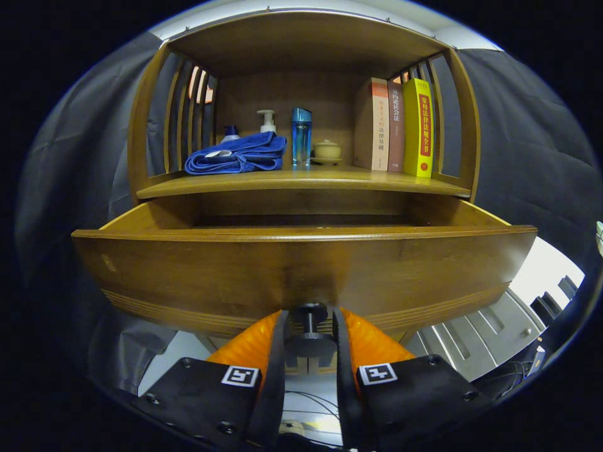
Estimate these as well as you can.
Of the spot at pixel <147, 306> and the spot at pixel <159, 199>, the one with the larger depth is the spot at pixel <159, 199>.
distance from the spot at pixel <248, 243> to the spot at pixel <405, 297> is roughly 13.1 centimeters
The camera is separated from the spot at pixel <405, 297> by 14.3 centimeters.
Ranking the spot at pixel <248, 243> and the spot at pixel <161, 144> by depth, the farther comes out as the spot at pixel <161, 144>.
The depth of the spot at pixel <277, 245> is 12.4 centimeters.
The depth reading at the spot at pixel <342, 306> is 14.3 centimeters.
